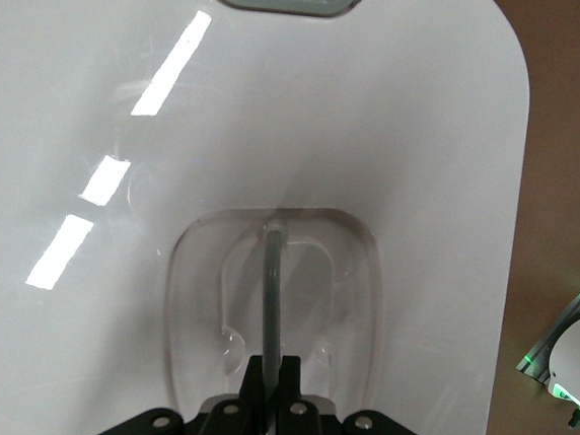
**How far into the scene is the spot at pixel x=353, y=179, counting from the camera?**
7.1 inches

**Is the lid at x=311, y=278 nearer than 20 inches to the camera or not?**
Yes

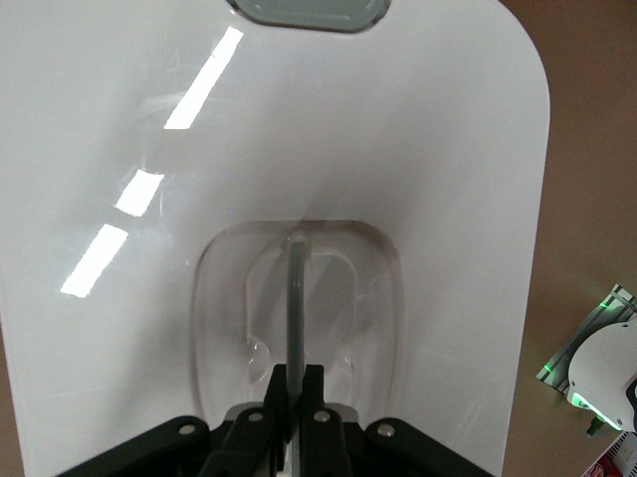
**How far into the scene is the spot at pixel x=46, y=279, counting from the camera?**
6.2 inches

**Is the spot at pixel x=223, y=304 nearer than 3 inches to the camera or not?**
No

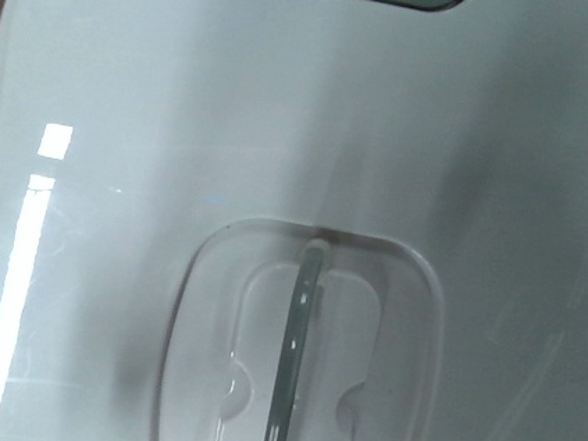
**How far into the scene is the spot at pixel x=344, y=352, counting from the camera?**
7.9 inches

**Is the spot at pixel x=316, y=395 nearer than 5 inches to the camera or not?**
No

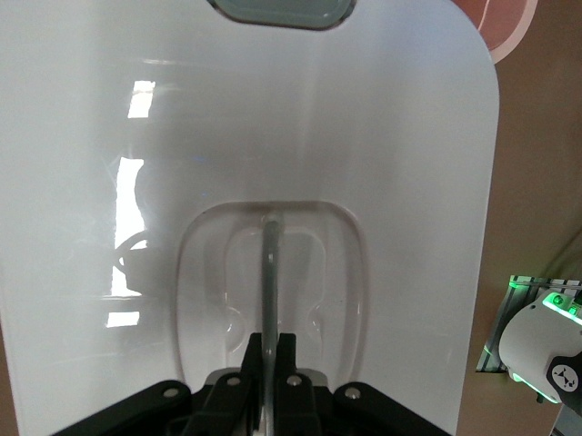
**How far into the scene is the lid at x=309, y=136, counting from the camera?**
6.8 inches

**Is the box at x=409, y=154 nearer than 3 inches to the camera or not?**
No

